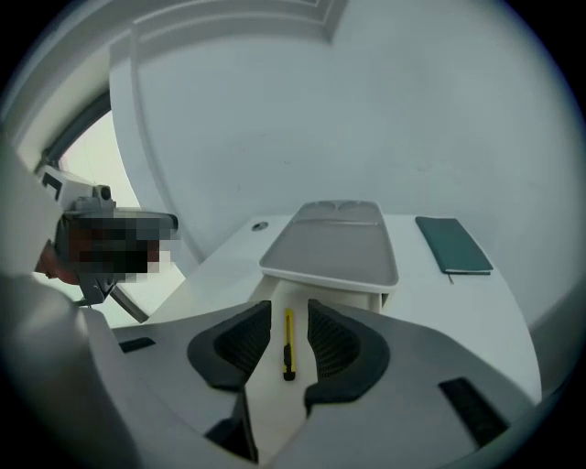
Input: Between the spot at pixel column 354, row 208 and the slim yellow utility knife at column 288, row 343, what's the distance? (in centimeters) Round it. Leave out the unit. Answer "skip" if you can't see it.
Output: 29
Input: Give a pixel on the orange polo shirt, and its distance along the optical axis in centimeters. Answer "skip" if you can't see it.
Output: skip
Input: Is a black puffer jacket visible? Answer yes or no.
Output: no
